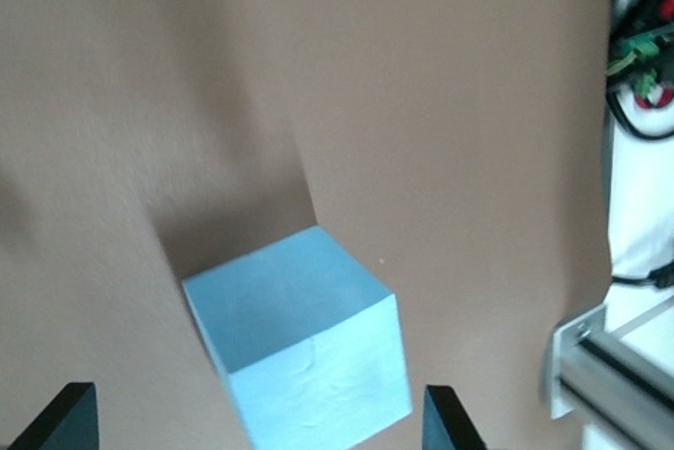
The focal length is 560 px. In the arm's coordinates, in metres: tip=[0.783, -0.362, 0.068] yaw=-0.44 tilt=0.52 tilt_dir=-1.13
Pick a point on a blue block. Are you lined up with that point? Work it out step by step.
Blue block: pixel (298, 326)
Where the gripper would land: (246, 391)
Offset right in the image ≈ 0.022 m
Offset up in the image ≈ 0.012 m
Image right, in the arm's axes = (cos(yaw), sin(yaw)) = (cos(-0.44), sin(-0.44)) = (0.905, -0.426)
Image up, in the arm's axes = (-sin(yaw), cos(yaw)) = (0.426, 0.905)
Move = offset right × image right + offset up × image up = 0.022 × (0.905, -0.426) + 0.012 × (0.426, 0.905) = (0.025, 0.001) m
New position = tip + move = (0.783, -0.362) + (0.025, 0.001) = (0.808, -0.361) m
Length of the move = √(0.025² + 0.001²) = 0.025 m
Lined up (within 0.02 m)? 0.025 ≥ 0.02, so no
